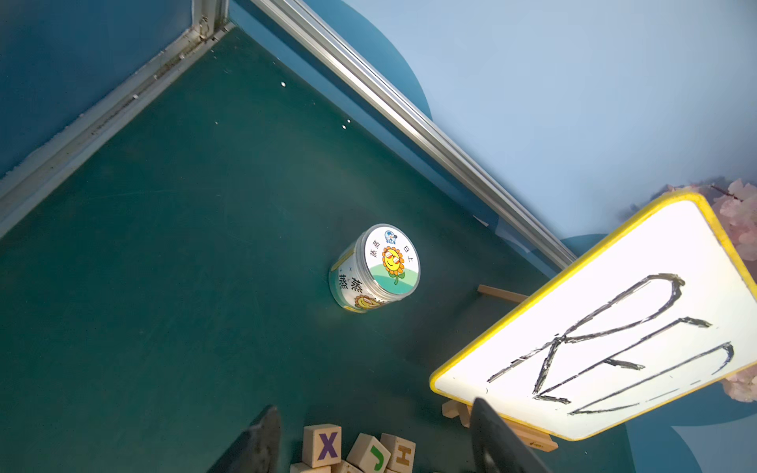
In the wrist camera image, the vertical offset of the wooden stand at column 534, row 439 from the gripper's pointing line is 11.7 inches down.
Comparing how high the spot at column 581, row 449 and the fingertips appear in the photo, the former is lower.
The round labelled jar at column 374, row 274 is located 7.1 inches from the end effector's fingertips.
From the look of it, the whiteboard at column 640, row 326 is 10.5 inches from the camera.
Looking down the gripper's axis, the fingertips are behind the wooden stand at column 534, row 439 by 6.4 inches.
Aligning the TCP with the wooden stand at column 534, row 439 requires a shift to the right.
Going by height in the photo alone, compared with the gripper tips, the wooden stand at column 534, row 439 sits lower.
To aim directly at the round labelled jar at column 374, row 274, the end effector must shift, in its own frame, down.
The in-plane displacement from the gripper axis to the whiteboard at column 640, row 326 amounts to 10.6 inches right and 3.6 inches down.
